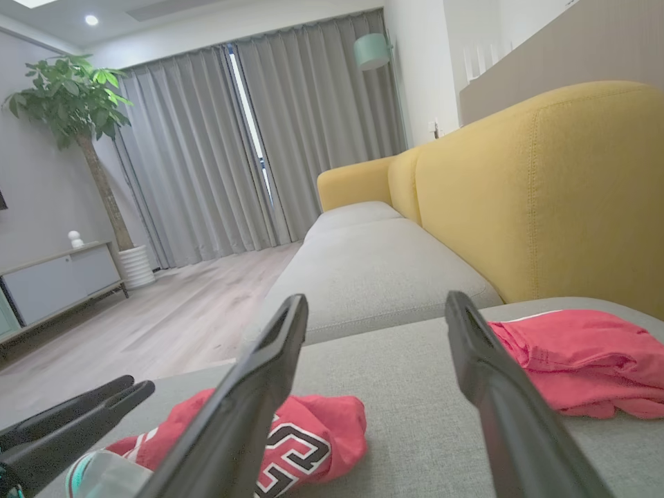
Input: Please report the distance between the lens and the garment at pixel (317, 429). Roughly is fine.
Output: approximately 0.2 m
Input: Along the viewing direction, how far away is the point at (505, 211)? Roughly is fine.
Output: approximately 0.6 m
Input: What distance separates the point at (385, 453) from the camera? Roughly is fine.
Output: approximately 0.3 m
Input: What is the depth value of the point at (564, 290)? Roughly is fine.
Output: approximately 0.6 m
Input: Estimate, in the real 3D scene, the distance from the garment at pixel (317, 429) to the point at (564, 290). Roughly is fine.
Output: approximately 0.6 m
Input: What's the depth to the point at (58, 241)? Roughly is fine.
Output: approximately 2.9 m
